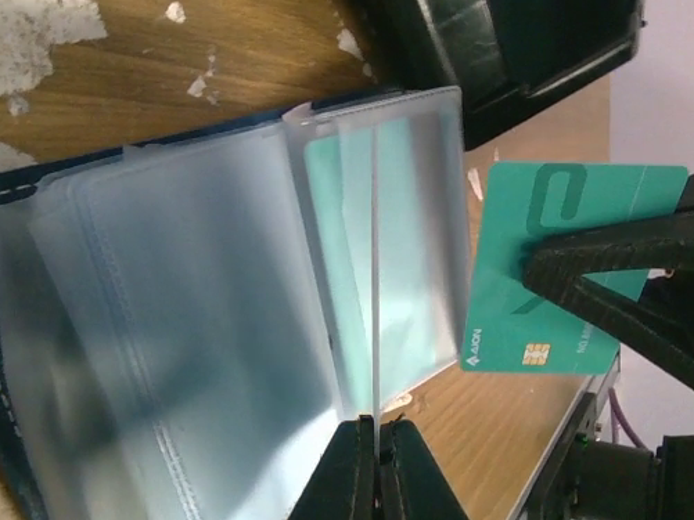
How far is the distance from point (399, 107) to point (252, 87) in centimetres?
4.1

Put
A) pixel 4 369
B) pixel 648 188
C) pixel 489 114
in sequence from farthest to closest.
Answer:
1. pixel 489 114
2. pixel 648 188
3. pixel 4 369

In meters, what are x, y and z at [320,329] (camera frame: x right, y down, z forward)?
(-0.007, 0.019, 0.147)

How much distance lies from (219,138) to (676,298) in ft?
0.498

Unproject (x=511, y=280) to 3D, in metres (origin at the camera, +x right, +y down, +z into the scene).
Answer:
(0.051, 0.006, 0.166)

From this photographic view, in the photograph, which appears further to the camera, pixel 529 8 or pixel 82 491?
pixel 529 8

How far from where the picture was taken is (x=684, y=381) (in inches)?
6.31

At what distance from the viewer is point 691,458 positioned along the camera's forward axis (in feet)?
1.232

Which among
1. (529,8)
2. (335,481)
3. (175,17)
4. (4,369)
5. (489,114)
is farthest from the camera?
(529,8)

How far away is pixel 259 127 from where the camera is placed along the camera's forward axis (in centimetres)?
12.7

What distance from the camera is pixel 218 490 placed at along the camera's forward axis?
120 mm

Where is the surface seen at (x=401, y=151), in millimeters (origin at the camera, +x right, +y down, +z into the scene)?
(16, -31, 156)

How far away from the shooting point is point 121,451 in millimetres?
102

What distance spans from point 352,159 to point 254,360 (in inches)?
2.29

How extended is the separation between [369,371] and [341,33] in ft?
0.346

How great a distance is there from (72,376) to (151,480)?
0.090ft

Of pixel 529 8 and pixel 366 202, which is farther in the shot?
pixel 529 8

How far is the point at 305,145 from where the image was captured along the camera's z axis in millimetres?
136

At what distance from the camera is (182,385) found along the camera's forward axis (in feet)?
0.364

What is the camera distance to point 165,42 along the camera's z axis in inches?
4.65

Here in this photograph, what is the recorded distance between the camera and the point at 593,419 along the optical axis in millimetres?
502

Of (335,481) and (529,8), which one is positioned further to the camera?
(529,8)

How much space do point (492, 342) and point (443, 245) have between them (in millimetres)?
39
